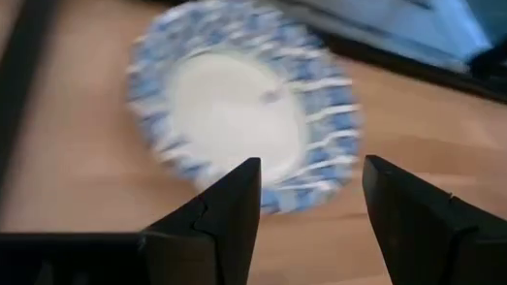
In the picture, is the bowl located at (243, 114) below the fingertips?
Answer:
No.
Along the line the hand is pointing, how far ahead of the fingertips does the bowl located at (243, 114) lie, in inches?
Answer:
Approx. 6.0 in.
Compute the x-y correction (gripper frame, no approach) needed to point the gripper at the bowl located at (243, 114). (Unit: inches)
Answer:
1.5 in to the left / 1.3 in down.
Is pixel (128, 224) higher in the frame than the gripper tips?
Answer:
No.
